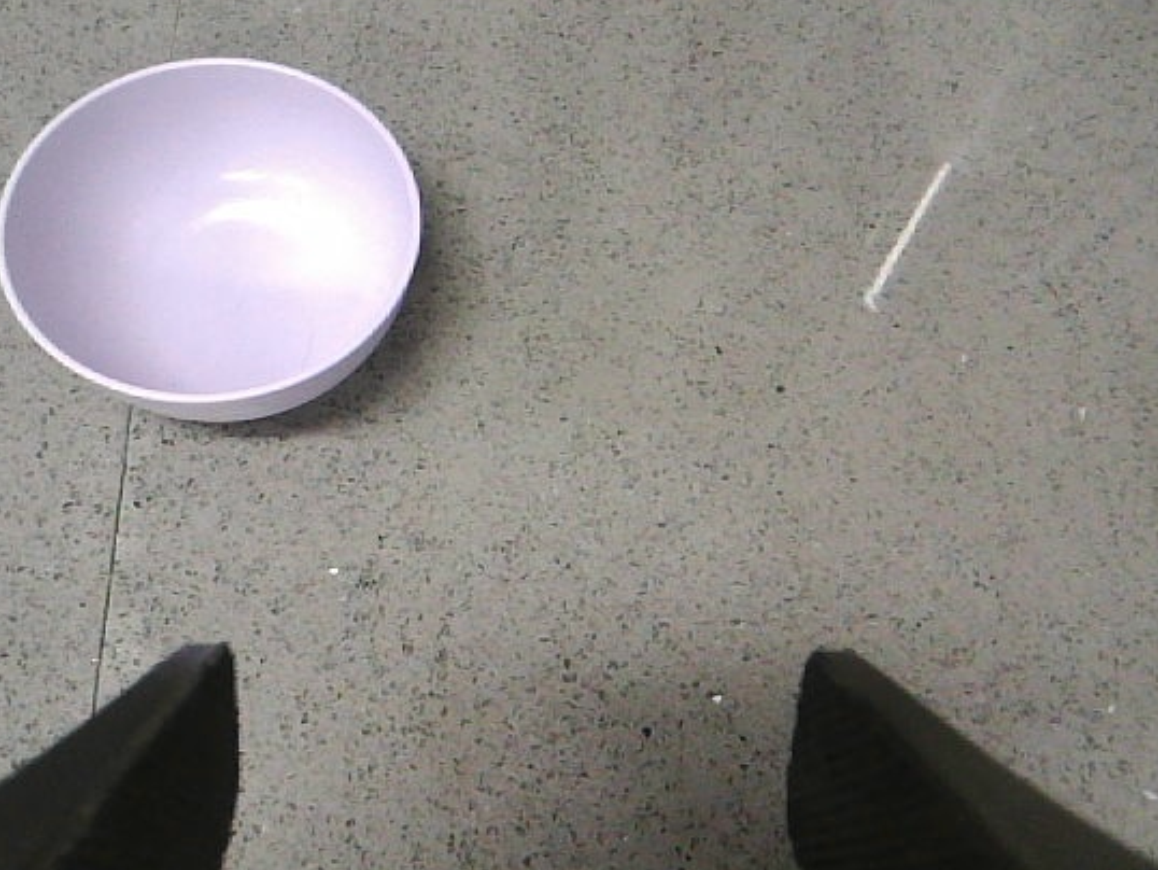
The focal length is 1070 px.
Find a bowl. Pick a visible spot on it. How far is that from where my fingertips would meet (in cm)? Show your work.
Where the fingertips would meet: pixel (524, 725), depth ≈ 12.0 cm
Bowl: pixel (207, 229), depth ≈ 39.7 cm
Forward = object depth − fingertip depth = 39.7 − 12.0 = 27.7 cm
Right of the fingertips ≈ -11.7 cm
Down from the fingertips ≈ -11.5 cm
Total distance = √(forward² + right² + down²) = √(27.7² + (-11.7)² + (-11.5)²) = 32.2 cm
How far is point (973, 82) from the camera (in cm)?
47.0
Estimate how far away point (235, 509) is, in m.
0.37
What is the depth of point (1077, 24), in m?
0.49
